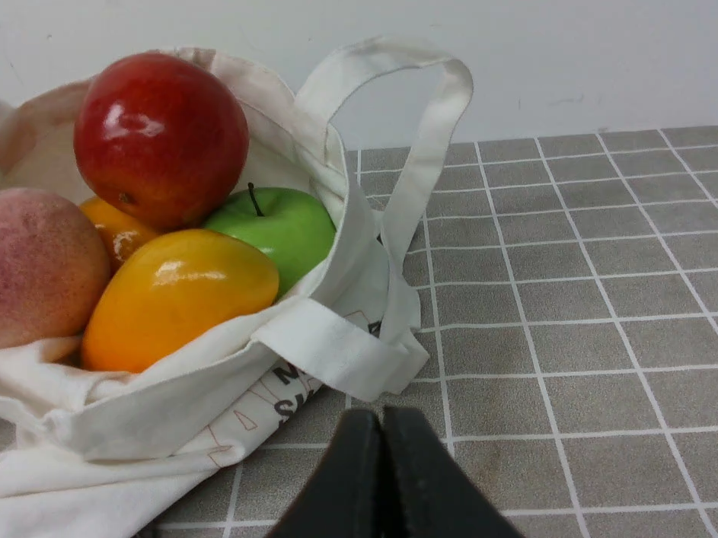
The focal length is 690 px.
Please compare pixel (593, 89) and pixel (450, 396) and say which is nearer to the camera.
pixel (450, 396)

How far back from the lens is pixel (65, 42) (centimeters)?
50.9cm

Could you check which is nearer to the camera, pixel (543, 386) or pixel (175, 458)?
pixel (175, 458)

